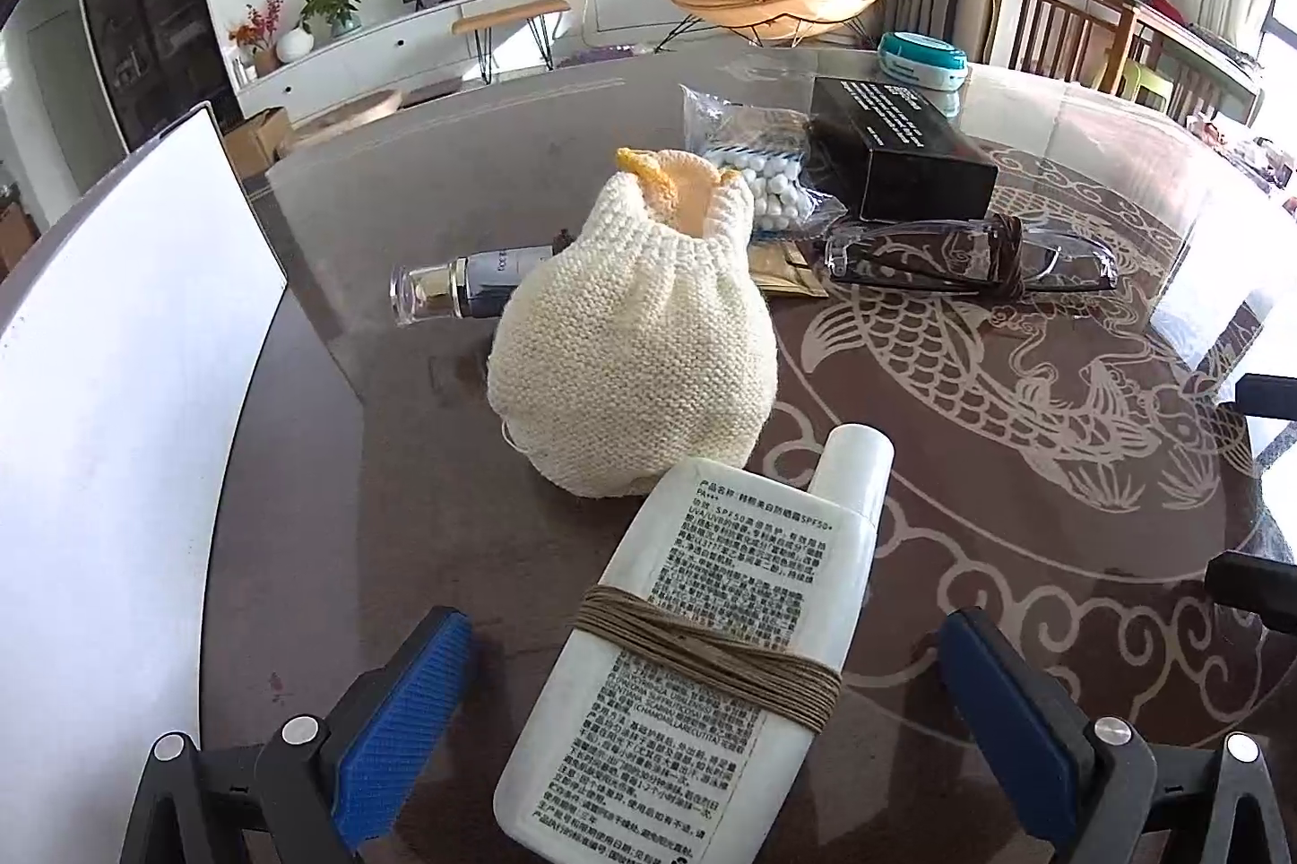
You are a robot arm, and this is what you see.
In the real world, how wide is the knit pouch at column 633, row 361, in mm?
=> 61 millimetres
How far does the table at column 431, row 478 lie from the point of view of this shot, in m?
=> 0.138 metres
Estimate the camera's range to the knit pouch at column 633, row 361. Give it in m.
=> 0.108 metres
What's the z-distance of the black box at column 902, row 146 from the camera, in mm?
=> 180 millimetres
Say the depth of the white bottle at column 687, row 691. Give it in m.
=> 0.089 metres
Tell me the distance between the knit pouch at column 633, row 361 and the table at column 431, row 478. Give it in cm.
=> 7.2 centimetres
